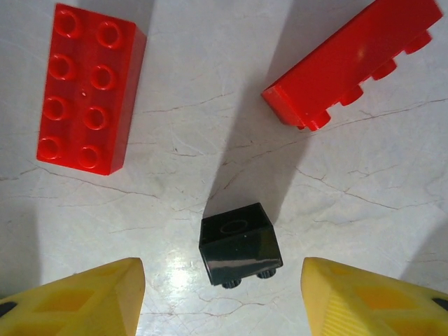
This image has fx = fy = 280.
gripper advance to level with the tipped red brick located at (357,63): 0.038 m
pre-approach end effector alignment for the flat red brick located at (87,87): left 0.053 m, up 0.054 m
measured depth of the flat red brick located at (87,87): 0.108 m
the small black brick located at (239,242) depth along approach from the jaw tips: 0.018 m
